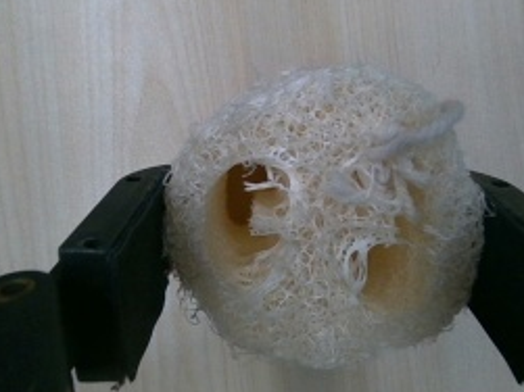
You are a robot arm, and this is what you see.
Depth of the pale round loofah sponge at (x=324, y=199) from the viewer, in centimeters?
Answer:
7 centimeters.
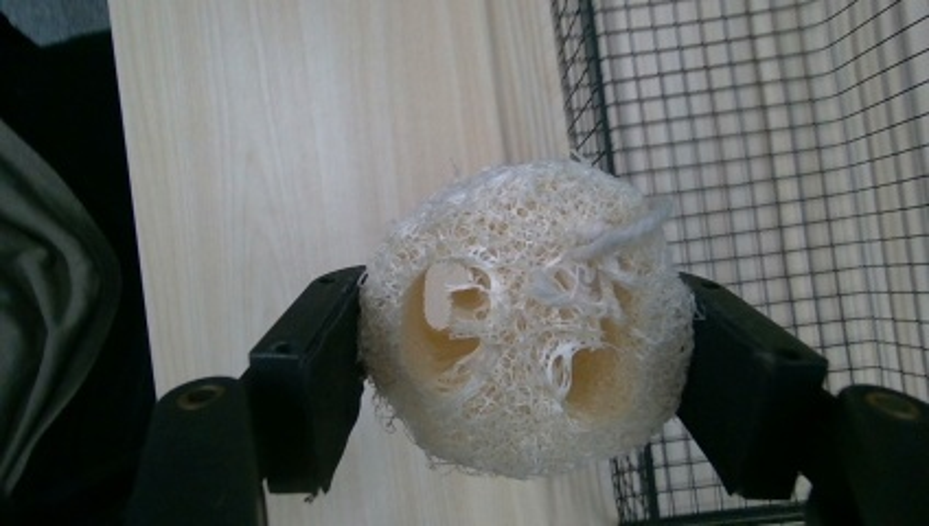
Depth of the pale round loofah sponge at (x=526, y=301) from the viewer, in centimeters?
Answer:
7 centimeters.
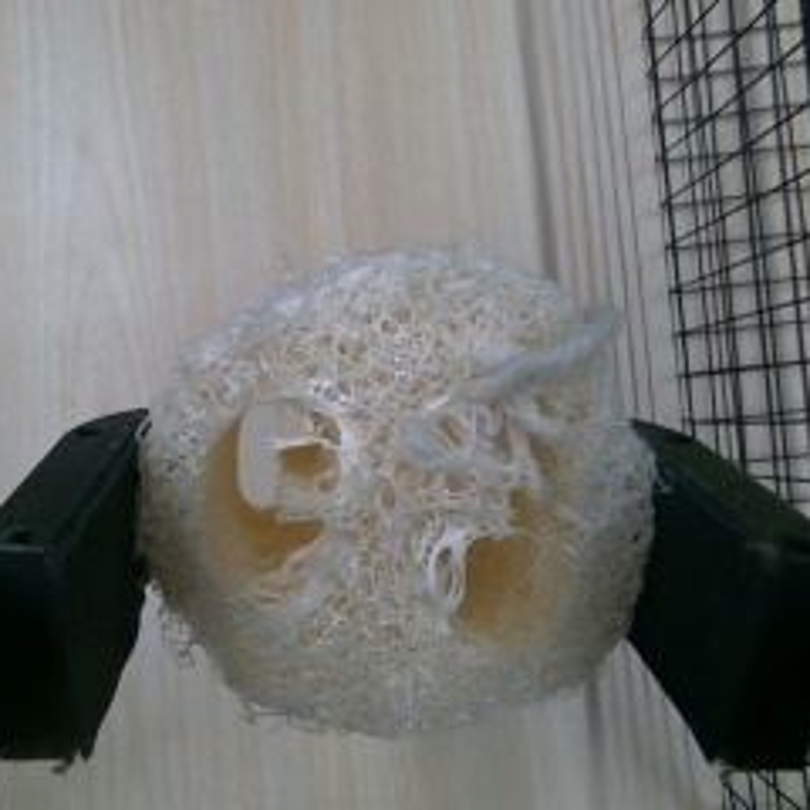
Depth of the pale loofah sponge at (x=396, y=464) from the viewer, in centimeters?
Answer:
7 centimeters.
